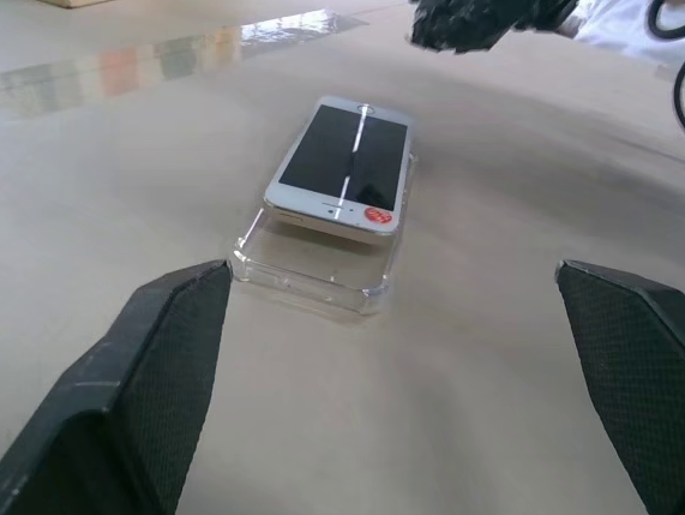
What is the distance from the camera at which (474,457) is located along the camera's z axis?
0.453 ft

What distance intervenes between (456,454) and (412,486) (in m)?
0.018

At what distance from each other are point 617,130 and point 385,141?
245mm

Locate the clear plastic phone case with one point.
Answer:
[307, 274]

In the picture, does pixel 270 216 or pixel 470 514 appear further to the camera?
pixel 270 216

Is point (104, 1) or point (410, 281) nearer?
point (410, 281)

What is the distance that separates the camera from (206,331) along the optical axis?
8.7 centimetres

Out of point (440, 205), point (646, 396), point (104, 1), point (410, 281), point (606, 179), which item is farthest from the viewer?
point (104, 1)

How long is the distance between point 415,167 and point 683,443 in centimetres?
22.2

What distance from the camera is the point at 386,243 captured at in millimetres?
212

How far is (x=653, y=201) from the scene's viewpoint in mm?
296

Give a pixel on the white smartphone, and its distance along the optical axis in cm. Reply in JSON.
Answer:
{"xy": [341, 166], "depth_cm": 22.9}

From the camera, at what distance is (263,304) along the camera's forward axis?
0.173m

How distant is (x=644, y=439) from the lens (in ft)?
0.231

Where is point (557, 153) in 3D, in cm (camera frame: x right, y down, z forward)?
(15.0, -7.3, 32.7)

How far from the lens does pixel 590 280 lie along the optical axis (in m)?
0.089

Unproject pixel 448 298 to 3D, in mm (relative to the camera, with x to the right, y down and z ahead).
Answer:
(43, 17, 191)

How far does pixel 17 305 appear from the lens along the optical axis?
0.152m

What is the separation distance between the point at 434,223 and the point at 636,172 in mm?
192
